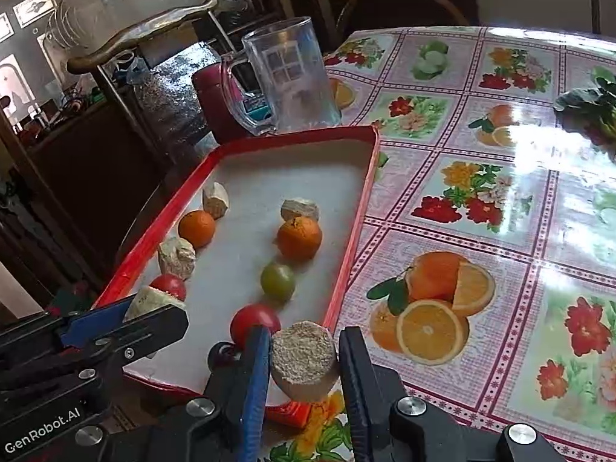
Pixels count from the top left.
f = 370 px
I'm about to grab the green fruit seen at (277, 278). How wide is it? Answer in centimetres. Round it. 3
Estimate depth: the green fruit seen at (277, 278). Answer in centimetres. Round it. 26
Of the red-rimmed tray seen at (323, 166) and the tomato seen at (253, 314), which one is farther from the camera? red-rimmed tray
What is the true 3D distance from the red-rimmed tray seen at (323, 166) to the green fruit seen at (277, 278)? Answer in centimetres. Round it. 17
